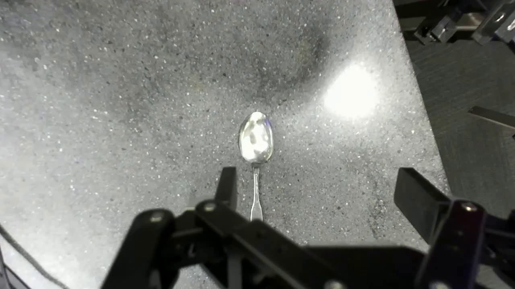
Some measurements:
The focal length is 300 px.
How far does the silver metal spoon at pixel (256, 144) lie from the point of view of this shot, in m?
0.327
